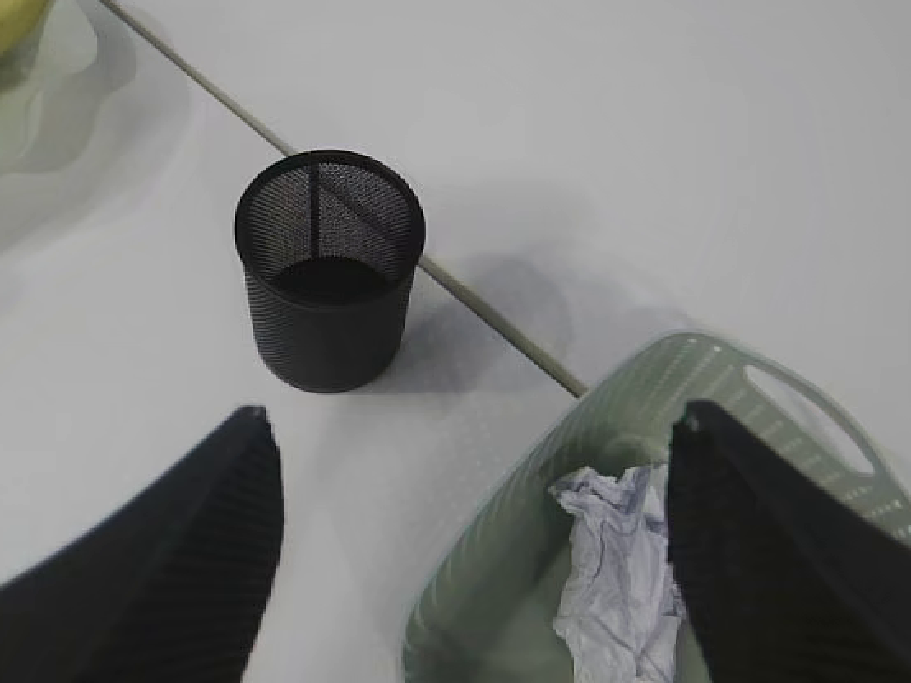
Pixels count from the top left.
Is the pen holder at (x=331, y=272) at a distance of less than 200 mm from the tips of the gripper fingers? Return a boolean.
False
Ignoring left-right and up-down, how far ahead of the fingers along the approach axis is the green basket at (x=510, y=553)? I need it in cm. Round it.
About 18 cm.
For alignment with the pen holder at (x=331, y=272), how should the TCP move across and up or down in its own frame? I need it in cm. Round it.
Left 7 cm, down 12 cm.
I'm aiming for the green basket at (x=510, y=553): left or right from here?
Right.
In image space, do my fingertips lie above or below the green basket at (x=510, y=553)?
Above.
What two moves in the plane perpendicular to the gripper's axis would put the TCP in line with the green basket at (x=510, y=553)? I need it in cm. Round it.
Right 2 cm, down 20 cm.
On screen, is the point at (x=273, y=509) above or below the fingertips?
Below.
